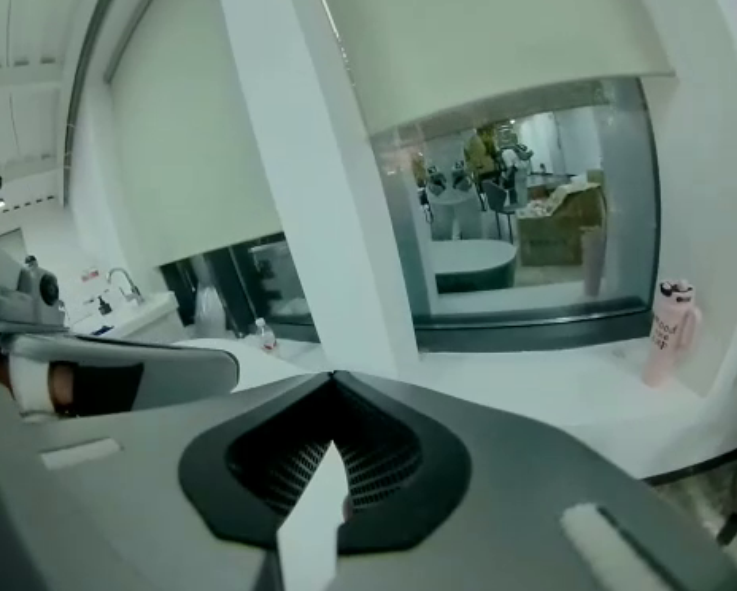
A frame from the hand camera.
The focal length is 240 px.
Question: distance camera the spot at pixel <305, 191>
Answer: 52.7 centimetres.

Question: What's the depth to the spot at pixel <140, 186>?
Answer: 103.5 centimetres.

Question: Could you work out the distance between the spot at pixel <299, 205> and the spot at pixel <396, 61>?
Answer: 45.3 centimetres.

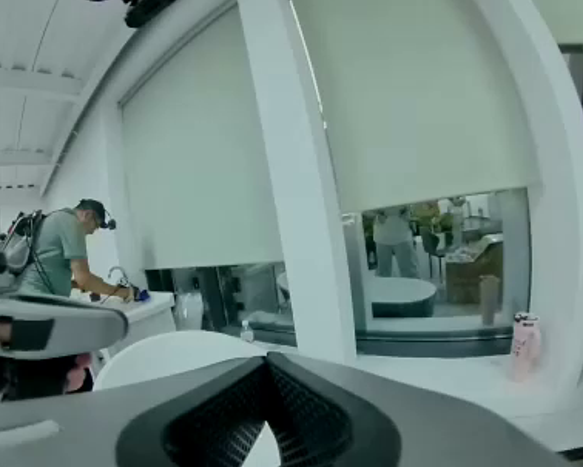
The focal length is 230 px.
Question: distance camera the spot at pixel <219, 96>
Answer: 119.9 centimetres.

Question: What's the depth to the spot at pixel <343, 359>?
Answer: 85.2 centimetres.

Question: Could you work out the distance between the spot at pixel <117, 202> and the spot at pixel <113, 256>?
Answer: 47.4 centimetres.

